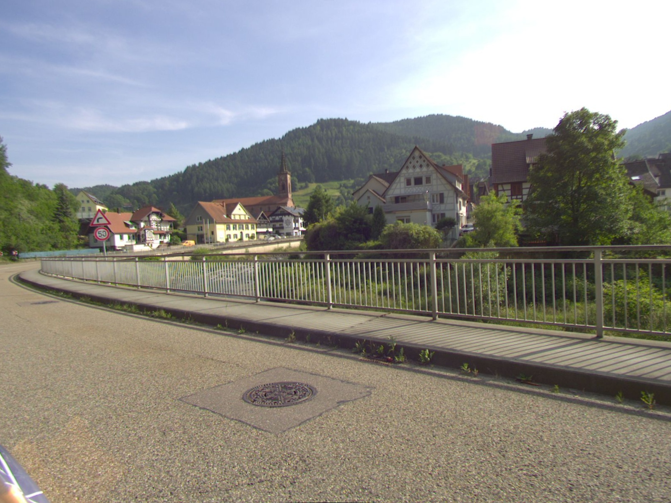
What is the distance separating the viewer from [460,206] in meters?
63.4

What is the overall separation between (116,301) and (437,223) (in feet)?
164

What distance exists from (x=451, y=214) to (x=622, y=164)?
23919 mm

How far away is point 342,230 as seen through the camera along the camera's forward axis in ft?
181

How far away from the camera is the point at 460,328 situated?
2627cm

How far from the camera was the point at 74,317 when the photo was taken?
9.73 m

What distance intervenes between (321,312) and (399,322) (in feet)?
27.5

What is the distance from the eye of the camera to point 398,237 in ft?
144

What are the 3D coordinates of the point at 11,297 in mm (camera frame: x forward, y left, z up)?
(14799, 11553, -1595)

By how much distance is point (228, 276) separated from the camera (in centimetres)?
1098

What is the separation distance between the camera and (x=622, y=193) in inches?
1335

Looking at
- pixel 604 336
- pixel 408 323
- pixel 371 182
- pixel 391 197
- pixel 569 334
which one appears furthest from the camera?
pixel 371 182

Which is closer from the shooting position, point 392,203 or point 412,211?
point 412,211

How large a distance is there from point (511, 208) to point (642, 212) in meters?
11.5

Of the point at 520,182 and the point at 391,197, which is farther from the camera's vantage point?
the point at 391,197

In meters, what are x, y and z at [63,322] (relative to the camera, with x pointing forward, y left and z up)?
(8.90, 5.82, -1.47)

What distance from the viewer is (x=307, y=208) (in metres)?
70.2

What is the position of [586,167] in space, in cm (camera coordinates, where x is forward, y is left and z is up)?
(3185, -1900, 615)

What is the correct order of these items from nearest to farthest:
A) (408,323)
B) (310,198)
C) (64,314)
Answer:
(64,314), (408,323), (310,198)

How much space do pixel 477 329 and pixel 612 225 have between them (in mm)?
14542

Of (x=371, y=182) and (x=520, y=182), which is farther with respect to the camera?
(x=371, y=182)

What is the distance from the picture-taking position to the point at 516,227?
141ft

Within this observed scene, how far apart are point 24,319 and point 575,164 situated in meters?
34.2
